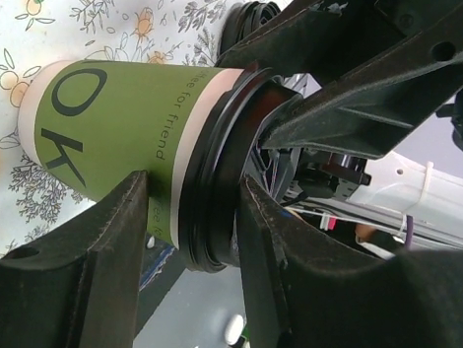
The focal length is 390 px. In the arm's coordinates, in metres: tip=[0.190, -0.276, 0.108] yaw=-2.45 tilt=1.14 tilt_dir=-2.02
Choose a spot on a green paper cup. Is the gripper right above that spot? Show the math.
Green paper cup: pixel (99, 120)
Spot straight below the gripper: (37, 134)
Offset right in the picture ≈ -0.002 m
Offset up in the picture ≈ 0.017 m
Picture right, in the arm's axes = (cos(yaw), sin(yaw)) = (cos(-2.45), sin(-2.45)) = (-0.770, -0.638)
Picture up, in the arm's axes = (-sin(yaw), cos(yaw)) = (0.638, -0.770)
Move = offset right × picture right + offset up × picture up = -0.002 × (-0.770, -0.638) + 0.017 × (0.638, -0.770) = (0.012, -0.012) m
New position = tip + move = (0.190, -0.276) + (0.012, -0.012) = (0.202, -0.288) m
Length of the move = √(0.012² + (-0.012)²) = 0.017 m
Lined up (within 0.02 m)? 0.017 < 0.02, so yes
